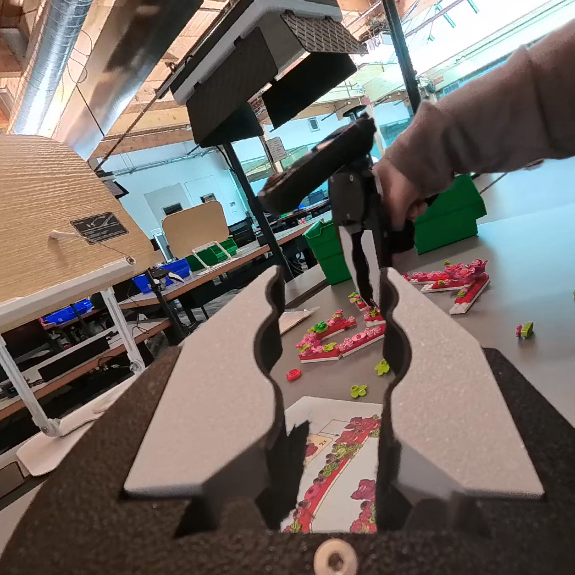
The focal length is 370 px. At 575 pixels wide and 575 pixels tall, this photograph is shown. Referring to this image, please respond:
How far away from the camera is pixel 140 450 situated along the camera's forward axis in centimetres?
7.1

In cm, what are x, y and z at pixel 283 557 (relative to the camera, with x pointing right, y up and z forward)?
(0.0, -3.7, 4.8)

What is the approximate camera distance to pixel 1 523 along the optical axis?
34.8 cm

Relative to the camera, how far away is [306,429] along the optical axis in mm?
270

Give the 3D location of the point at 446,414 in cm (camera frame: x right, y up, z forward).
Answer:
(3.4, -2.6, 7.1)

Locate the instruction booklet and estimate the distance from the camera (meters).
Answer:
(344, 463), 0.216 meters

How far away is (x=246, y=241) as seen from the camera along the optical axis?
387.9cm

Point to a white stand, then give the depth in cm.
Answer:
[22,385], 45.5 cm

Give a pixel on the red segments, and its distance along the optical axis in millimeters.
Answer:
(323, 355), 375 millimeters

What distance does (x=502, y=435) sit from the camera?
6.5 centimetres

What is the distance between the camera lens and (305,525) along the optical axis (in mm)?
185

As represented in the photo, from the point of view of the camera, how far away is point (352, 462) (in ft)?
0.703

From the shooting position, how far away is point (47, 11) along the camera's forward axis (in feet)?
9.572

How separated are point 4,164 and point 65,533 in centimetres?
59.8
